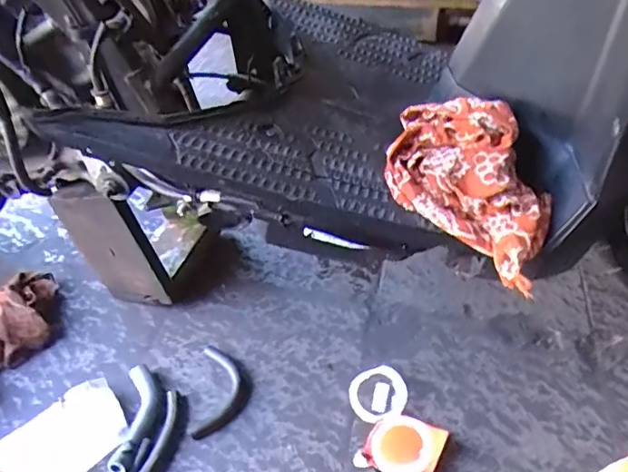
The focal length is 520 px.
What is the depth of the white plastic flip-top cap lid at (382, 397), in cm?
64.8
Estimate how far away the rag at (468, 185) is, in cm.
47.9
